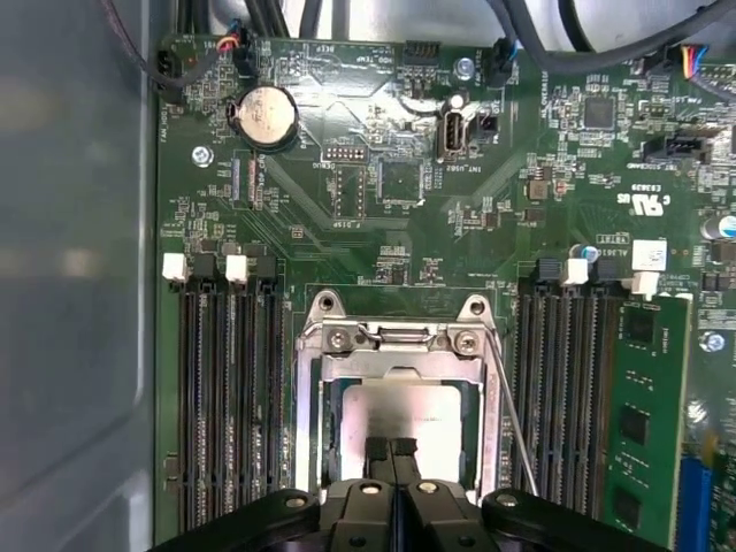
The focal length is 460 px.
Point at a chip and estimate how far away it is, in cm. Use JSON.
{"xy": [599, 115], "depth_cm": 17.0}
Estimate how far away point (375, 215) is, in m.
0.168
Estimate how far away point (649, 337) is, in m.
0.150
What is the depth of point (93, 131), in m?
0.128
